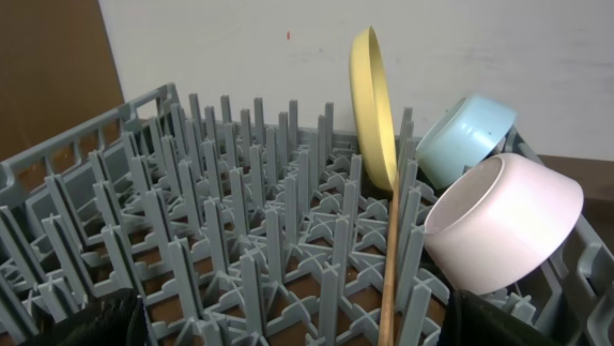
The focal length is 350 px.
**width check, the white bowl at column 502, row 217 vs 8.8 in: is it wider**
no

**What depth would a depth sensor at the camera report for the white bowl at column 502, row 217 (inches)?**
8.8 in

